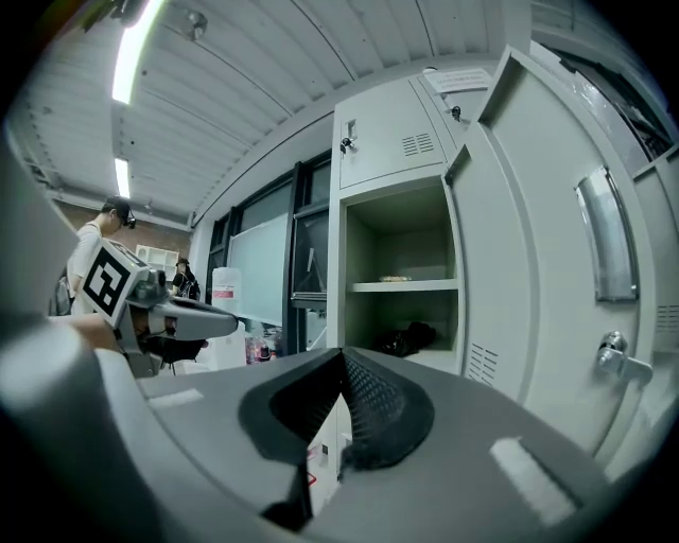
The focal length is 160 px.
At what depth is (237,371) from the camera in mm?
63

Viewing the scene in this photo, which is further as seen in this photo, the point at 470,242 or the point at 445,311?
the point at 445,311

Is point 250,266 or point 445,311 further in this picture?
point 250,266

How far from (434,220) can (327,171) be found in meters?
1.399

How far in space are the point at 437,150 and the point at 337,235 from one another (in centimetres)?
29.2

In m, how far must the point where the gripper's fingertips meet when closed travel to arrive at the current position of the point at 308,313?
1.441

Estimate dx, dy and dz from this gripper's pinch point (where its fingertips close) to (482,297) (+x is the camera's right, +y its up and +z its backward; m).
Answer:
(0.213, 0.012, -0.082)

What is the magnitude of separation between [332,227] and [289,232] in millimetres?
1152

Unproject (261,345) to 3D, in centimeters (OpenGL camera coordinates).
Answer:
(-73.1, -69.6, -130.3)

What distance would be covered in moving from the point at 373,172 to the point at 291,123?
1.632 meters

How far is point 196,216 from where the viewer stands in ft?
8.557

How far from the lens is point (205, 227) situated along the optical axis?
2.589m

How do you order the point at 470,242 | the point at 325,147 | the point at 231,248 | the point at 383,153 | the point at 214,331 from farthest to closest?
the point at 231,248 > the point at 325,147 > the point at 383,153 > the point at 470,242 > the point at 214,331

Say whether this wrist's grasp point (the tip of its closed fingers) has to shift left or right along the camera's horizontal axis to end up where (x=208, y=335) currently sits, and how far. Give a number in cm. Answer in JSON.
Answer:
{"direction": "left", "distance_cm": 14.0}

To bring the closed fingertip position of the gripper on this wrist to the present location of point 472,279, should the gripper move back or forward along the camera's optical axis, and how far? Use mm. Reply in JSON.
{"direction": "forward", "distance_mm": 108}

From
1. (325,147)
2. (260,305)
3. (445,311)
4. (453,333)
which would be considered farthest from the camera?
(260,305)

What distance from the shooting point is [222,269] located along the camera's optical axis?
116.8 cm

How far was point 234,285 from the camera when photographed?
4.020 ft

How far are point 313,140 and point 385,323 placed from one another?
168.2cm

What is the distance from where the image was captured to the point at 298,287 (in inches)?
54.78

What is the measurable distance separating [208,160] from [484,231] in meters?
2.799

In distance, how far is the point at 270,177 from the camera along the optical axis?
5.773 ft

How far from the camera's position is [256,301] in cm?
170.5

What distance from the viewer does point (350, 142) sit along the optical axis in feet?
1.185

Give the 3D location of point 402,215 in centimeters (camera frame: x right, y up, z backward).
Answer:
(18.9, 16.5, -46.2)

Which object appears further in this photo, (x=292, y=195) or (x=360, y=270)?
(x=292, y=195)

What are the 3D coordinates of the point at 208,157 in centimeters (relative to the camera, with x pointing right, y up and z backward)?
(-174.9, 147.8, -148.9)
